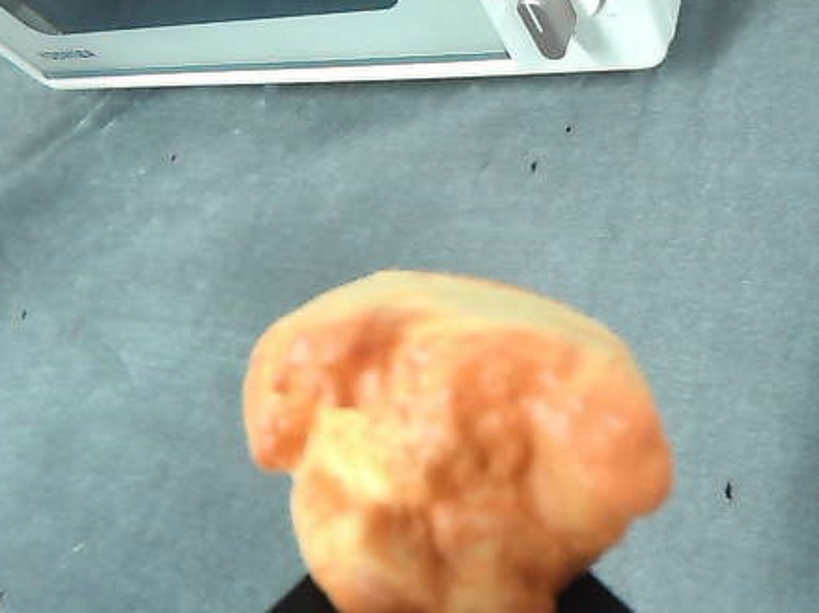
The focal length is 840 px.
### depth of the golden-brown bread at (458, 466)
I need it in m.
Roughly 0.083 meters.

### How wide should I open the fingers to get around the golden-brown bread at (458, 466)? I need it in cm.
Close to 4.3 centimeters.

